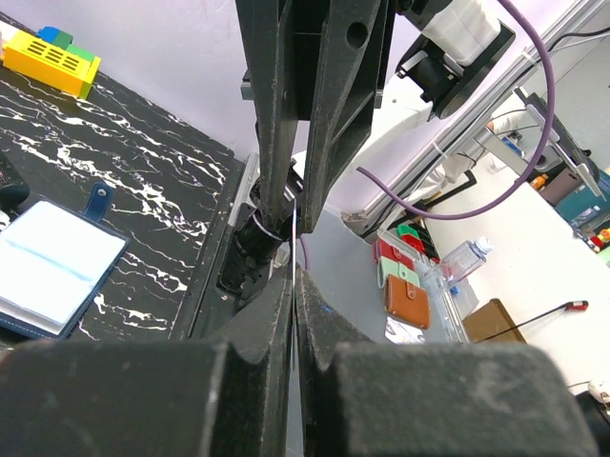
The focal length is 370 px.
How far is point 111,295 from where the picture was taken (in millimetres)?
385

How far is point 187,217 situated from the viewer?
0.536 metres

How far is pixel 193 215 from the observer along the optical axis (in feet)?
1.793

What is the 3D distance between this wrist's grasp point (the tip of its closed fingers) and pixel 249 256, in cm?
40.4

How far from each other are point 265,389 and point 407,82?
0.502m

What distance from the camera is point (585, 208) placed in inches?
96.23

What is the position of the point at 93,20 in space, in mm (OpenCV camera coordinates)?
(-350, -362, 631)

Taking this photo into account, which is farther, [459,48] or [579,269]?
[579,269]

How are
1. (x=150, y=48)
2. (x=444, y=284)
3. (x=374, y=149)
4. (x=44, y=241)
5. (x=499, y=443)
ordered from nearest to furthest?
(x=499, y=443) → (x=44, y=241) → (x=374, y=149) → (x=150, y=48) → (x=444, y=284)

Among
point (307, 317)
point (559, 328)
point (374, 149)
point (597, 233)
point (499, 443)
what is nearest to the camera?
point (499, 443)

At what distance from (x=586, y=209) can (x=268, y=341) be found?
3.043 metres

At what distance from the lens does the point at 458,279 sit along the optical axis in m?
0.773

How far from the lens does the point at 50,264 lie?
354 millimetres

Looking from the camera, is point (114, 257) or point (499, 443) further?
point (114, 257)

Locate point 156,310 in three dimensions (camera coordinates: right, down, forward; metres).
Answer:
(-0.154, 0.086, 0.405)

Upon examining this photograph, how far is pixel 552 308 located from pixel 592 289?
22.8cm

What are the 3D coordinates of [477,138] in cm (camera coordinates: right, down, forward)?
(35.1, -18.2, 72.3)

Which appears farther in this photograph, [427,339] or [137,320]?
[427,339]

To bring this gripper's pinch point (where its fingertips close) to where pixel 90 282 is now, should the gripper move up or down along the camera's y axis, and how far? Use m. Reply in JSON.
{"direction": "down", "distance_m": 0.032}

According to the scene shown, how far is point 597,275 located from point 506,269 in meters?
0.530

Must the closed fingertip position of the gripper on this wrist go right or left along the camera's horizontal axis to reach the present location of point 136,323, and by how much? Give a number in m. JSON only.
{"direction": "left", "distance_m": 0.164}

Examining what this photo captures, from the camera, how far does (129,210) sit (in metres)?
0.478

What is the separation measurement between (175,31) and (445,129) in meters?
0.523

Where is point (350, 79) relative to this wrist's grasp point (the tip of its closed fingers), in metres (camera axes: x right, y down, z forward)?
(0.023, -0.080, 0.001)

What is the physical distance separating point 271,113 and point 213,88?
1.964 feet

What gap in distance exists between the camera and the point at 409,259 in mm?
840

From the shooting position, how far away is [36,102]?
0.512m
